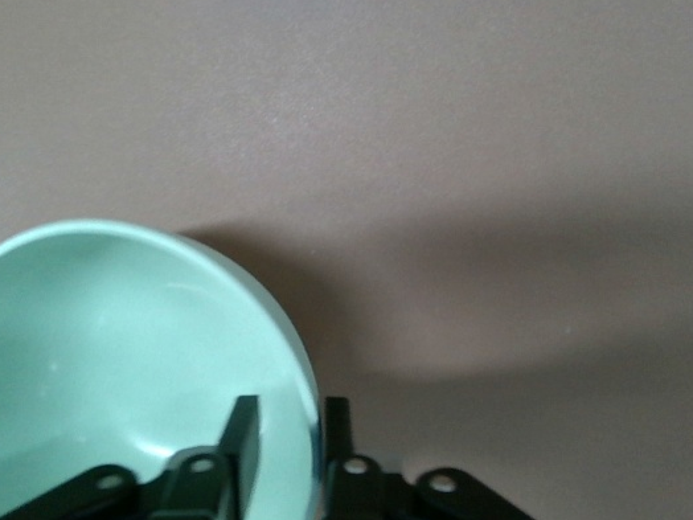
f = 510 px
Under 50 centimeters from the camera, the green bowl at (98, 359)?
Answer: Yes.
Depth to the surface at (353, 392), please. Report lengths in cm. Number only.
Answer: 20.2
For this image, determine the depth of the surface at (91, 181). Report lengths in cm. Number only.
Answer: 20.8
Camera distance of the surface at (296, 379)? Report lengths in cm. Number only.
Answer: 15.3
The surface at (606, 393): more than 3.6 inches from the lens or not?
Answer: Yes.
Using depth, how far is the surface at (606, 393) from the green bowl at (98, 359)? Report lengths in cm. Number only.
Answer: 19.2
